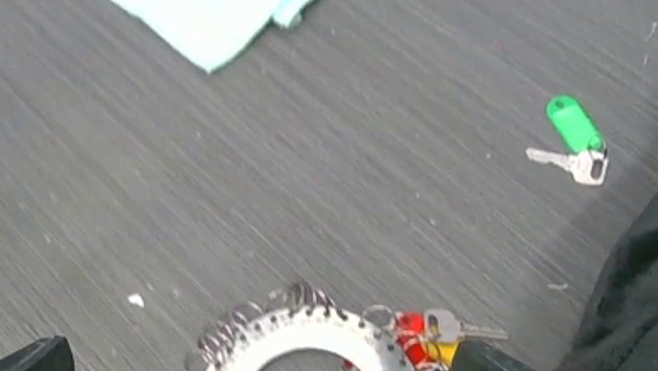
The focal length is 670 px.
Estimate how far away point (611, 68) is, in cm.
47.0
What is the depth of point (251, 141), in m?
0.479
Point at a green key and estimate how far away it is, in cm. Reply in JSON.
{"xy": [577, 131], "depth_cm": 45.4}
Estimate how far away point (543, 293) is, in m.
0.418
